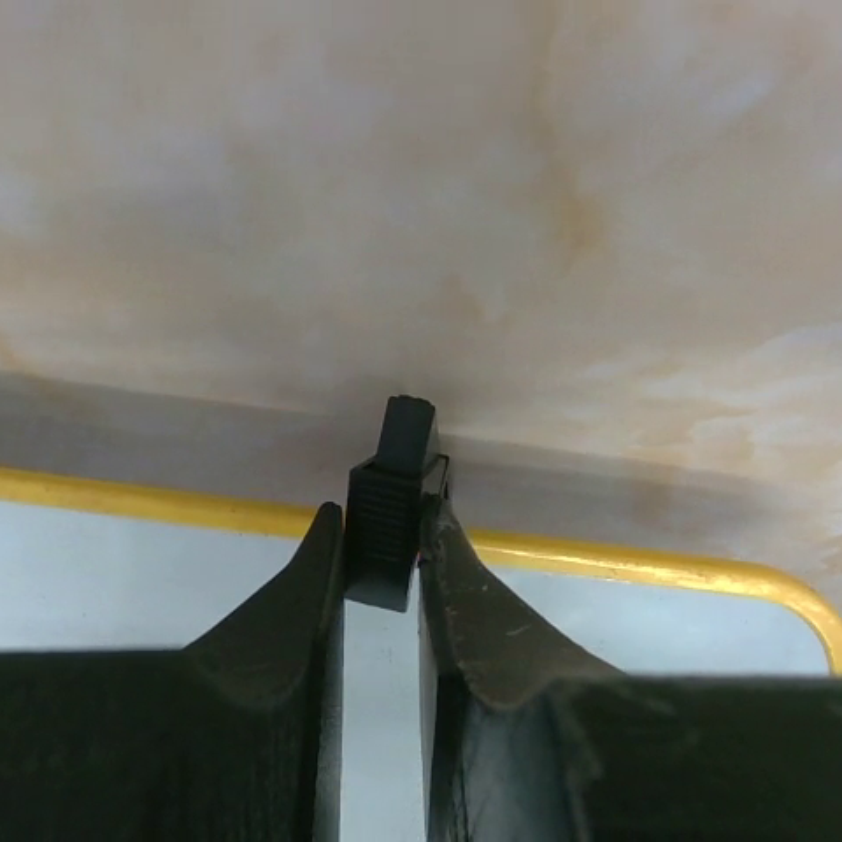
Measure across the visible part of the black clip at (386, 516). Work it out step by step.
True size ~ 3.9 cm
Edges: (355, 598), (429, 405)
Size in pixels = sqrt((429 - 355)**2 + (598 - 405)**2) = 207 px
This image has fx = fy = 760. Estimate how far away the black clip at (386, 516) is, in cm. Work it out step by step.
Distance = focal length * true size / size in pixels = 760 * 3.9 / 207 = 14.3 cm
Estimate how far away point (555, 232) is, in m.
0.10
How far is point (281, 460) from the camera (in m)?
0.20
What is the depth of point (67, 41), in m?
0.08
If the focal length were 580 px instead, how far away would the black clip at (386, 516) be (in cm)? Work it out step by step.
Distance = focal length * true size / size in pixels = 580 * 3.9 / 207 = 10.9 cm
